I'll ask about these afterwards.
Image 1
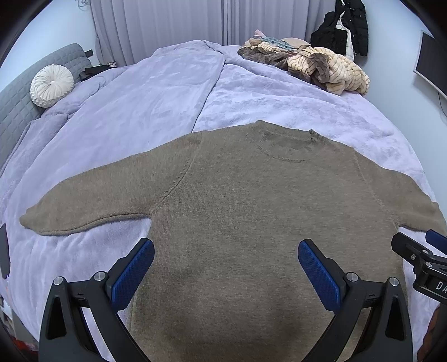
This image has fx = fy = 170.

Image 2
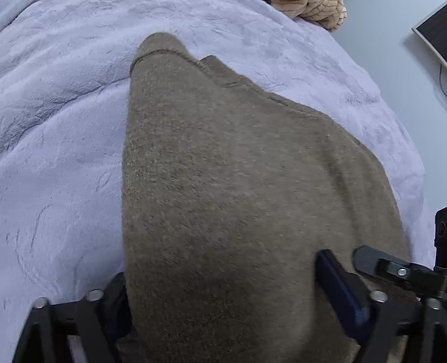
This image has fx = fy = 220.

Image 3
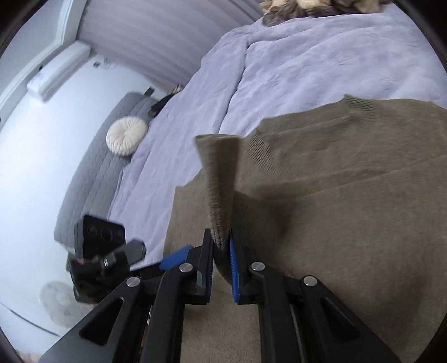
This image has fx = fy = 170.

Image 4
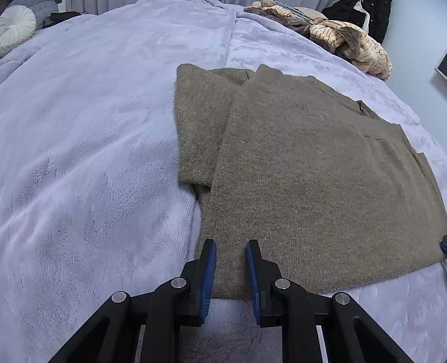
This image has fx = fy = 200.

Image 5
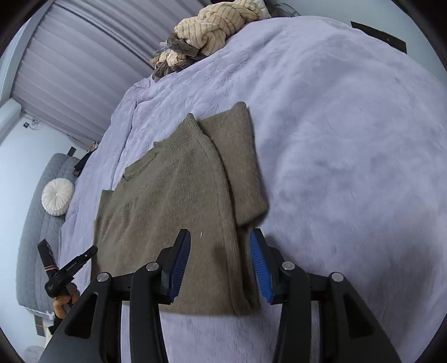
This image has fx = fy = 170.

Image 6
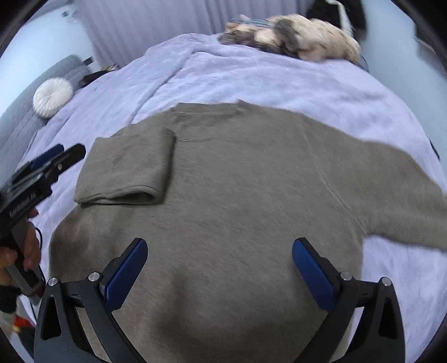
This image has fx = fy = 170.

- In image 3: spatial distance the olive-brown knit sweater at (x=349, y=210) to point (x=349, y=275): 0.051m
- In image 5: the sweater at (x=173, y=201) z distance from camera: 0.208m
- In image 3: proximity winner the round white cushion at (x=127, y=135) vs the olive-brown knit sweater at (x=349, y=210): The olive-brown knit sweater
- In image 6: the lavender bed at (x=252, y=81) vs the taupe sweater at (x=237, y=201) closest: The taupe sweater
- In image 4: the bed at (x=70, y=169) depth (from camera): 0.123m
